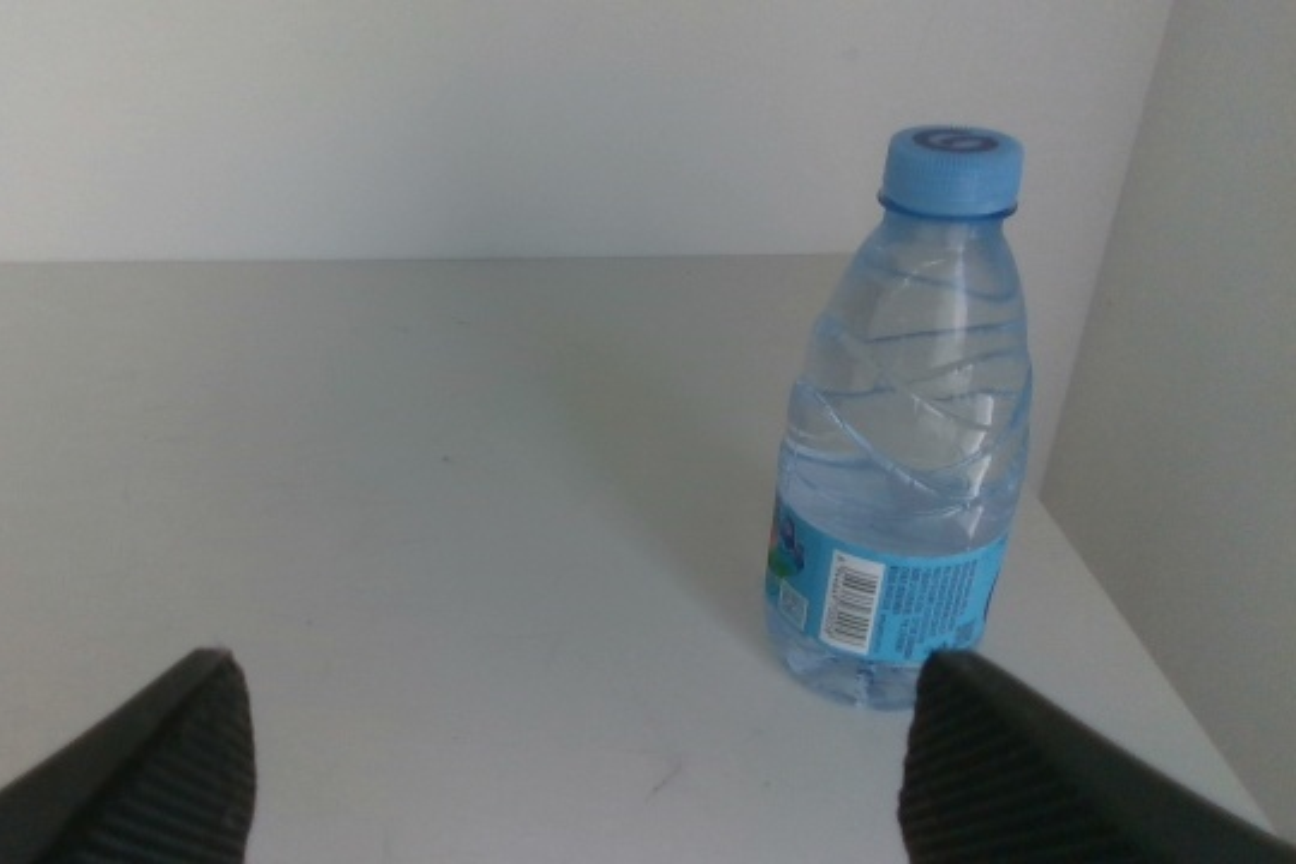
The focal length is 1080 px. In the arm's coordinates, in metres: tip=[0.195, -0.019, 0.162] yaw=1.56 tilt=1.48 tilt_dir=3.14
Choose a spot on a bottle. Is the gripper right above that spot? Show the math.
Bottle: pixel (903, 447)
Where the gripper would land: below the image
Error right in the image ≈ 0.087 m
Error up in the image ≈ 0.154 m
Image right, in the arm's axes = (cos(yaw), sin(yaw)) = (cos(1.56), sin(1.56)) = (0.011, 1.000)
Image up, in the arm's axes = (-sin(yaw), cos(yaw)) = (-1.000, 0.011)
Move = error right × image right + error up × image up = 0.087 × (0.011, 1.000) + 0.154 × (-1.000, 0.011) = (-0.153, 0.089) m
Target = tip + move = (0.195, -0.019) + (-0.153, 0.089) = (0.042, 0.070) m
Length of the move = √((-0.153)² + 0.089²) = 0.177 m
Lined up (within 0.02 m)? 0.177 ≥ 0.02, so no
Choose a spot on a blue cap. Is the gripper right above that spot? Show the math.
Blue cap: pixel (951, 164)
Where the gripper would land: below the image
Error right in the image ≈ 0.090 m
Error up in the image ≈ 0.157 m
Image right, in the arm's axes = (cos(yaw), sin(yaw)) = (cos(1.56), sin(1.56)) = (0.011, 1.000)
Image up, in the arm's axes = (-sin(yaw), cos(yaw)) = (-1.000, 0.011)
Move = error right × image right + error up × image up = 0.090 × (0.011, 1.000) + 0.157 × (-1.000, 0.011) = (-0.156, 0.092) m
Target = tip + move = (0.195, -0.019) + (-0.156, 0.092) = (0.039, 0.073) m
Length of the move = √((-0.156)² + 0.092²) = 0.181 m
Lined up (within 0.02 m)? 0.181 ≥ 0.02, so no
